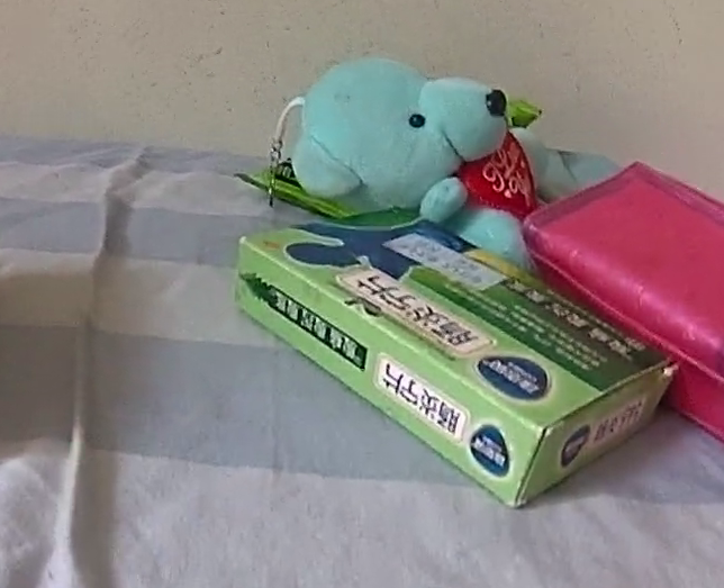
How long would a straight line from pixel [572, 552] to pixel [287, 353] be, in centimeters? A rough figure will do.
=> Just about 11 cm.
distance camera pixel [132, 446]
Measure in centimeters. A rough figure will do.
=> About 21 cm.
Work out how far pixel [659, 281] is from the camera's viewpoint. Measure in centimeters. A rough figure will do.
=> The depth is 26 cm.
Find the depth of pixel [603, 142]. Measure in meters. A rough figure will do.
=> Approximately 0.52 m.
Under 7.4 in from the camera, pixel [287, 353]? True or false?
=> False.
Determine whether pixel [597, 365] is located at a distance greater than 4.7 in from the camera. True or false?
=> True.
